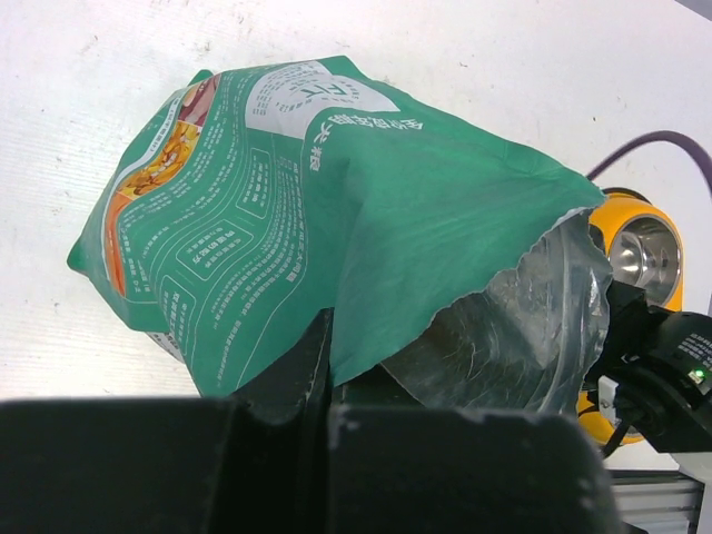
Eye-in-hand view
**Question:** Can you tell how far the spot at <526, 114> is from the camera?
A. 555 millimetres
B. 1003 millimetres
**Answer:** A.

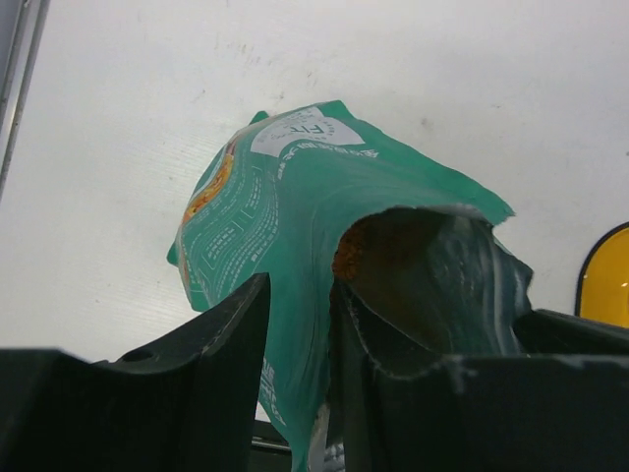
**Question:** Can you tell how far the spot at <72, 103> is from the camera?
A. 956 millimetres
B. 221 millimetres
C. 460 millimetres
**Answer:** C.

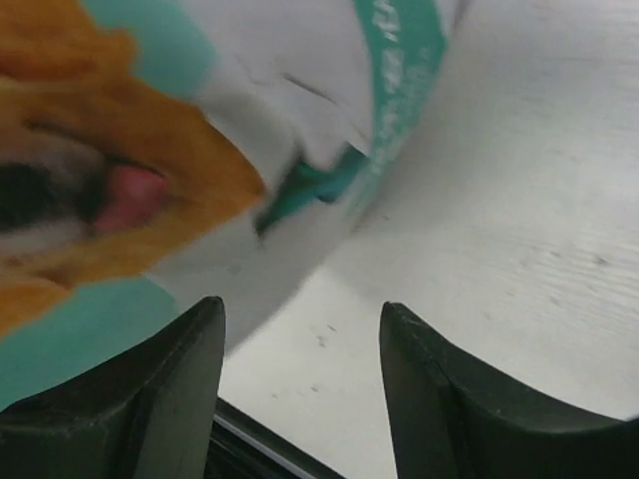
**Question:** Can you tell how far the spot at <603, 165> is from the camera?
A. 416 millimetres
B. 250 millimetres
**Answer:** B.

